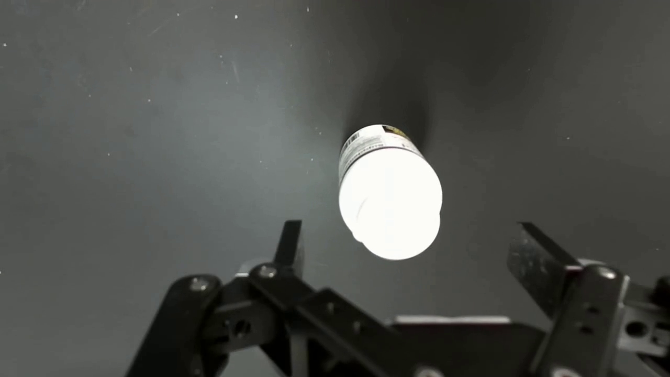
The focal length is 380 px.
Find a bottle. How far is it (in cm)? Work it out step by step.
Position in the image: (389, 182)
Edges: (339, 192), (441, 192)
Span in pixels = 441 − 339 = 102 px
True span ≈ 5.2 cm
Depth = focal length × true span / span in pixels = 380 × 5.2 / 102 = 19.4 cm
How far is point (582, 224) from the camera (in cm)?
30.2
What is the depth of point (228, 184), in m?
0.285
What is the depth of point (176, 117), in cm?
26.6
